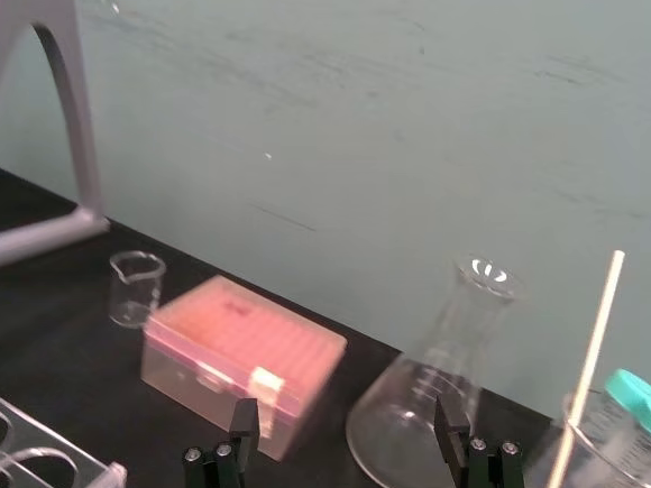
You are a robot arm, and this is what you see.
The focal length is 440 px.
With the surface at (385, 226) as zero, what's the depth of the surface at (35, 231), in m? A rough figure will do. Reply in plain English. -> Looks like -0.27 meters.
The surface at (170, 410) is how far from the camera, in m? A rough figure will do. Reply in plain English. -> Estimated at 0.29 meters.
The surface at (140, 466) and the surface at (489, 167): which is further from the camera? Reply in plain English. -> Farther: the surface at (489, 167)
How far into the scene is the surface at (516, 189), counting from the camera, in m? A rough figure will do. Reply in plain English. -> 0.59 meters or so.
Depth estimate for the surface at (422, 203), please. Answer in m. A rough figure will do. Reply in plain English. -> Close to 0.64 meters.
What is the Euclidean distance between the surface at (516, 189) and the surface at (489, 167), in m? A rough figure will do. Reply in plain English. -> It comes to 0.05 meters.
